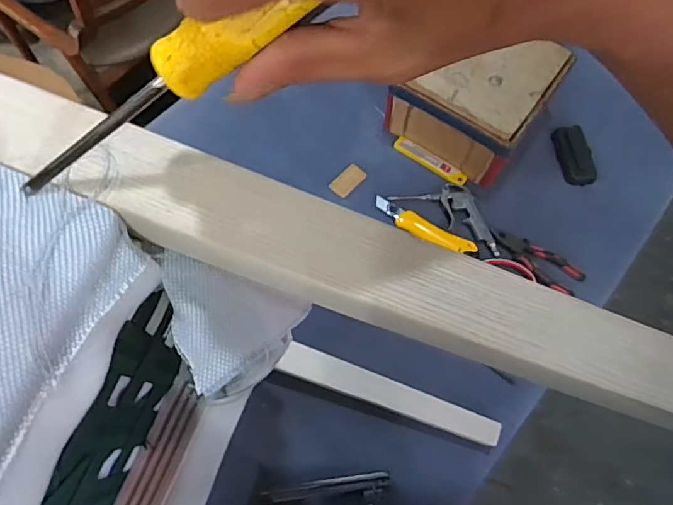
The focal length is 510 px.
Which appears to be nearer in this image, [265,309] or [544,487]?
[265,309]

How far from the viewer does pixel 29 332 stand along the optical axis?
0.676 ft

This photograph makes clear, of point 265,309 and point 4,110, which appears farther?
point 265,309

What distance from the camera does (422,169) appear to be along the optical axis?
0.860m

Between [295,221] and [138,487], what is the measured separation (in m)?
0.551

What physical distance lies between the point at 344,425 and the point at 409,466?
0.344ft

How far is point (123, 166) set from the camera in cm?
22.9

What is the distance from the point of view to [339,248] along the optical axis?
228mm

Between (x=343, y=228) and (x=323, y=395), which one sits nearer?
(x=343, y=228)

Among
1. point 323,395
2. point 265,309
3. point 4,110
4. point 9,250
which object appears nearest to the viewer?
point 9,250

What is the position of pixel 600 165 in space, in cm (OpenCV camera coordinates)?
(44.3, -14.7, 85.7)

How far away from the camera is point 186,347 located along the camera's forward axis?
25.8cm

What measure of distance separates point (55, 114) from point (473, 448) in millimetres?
661

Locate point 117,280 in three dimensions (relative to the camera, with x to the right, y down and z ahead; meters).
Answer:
(-0.104, 0.013, 0.240)

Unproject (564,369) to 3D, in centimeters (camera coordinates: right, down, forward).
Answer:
(10.0, 5.2, 22.4)

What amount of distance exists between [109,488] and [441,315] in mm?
534

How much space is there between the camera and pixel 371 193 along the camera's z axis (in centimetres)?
83.5

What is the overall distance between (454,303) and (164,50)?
154 millimetres

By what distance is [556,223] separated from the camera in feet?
3.020

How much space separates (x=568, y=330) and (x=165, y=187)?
191mm

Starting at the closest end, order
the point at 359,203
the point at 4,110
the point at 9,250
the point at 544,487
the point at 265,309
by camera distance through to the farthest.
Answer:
the point at 9,250
the point at 4,110
the point at 265,309
the point at 359,203
the point at 544,487

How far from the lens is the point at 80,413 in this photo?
0.234m

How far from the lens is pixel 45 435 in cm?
22.3
